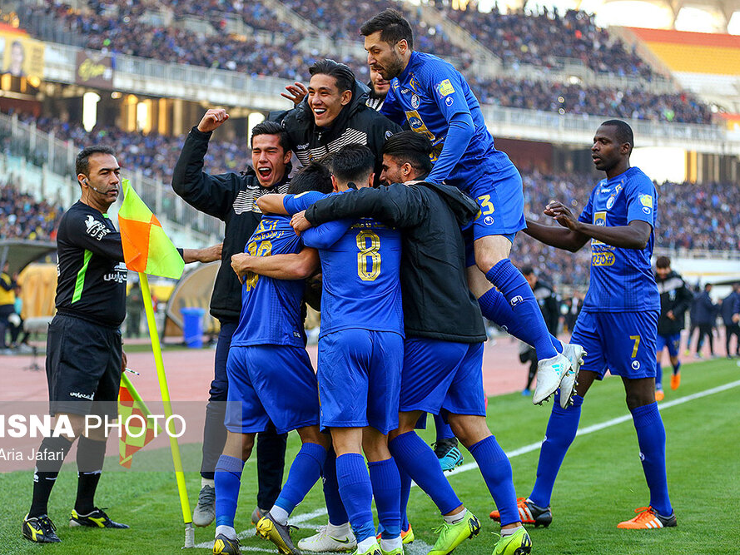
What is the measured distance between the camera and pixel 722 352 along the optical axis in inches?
2067

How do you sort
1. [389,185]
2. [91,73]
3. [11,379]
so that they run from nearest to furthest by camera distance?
[389,185] → [11,379] → [91,73]

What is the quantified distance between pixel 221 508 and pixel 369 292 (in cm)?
134

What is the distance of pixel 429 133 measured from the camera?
10.2 m

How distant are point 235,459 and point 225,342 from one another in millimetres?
1591

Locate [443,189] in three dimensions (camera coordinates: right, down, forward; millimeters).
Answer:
(371, -447, 9086)

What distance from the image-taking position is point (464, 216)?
30.4ft

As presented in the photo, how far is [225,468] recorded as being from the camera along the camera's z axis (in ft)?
29.8

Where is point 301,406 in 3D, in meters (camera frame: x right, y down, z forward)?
(-0.34, 0.65, 9.05)

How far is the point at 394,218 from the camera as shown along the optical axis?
28.0 ft

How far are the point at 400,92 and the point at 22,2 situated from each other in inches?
2820

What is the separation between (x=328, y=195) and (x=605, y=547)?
2.44 metres

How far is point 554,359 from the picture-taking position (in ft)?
31.2

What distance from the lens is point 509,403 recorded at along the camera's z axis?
84.0 ft

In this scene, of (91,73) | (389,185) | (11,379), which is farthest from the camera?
(91,73)

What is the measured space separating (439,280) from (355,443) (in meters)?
0.96

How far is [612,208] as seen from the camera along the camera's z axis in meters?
11.2

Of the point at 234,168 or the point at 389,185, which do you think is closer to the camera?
the point at 389,185

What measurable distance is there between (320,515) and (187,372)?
21.8 metres

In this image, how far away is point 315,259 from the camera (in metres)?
9.12

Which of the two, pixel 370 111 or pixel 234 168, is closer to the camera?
pixel 370 111

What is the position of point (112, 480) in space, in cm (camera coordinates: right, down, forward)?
(-200, 158, 1394)

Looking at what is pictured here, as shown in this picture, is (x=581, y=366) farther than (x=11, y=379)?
No
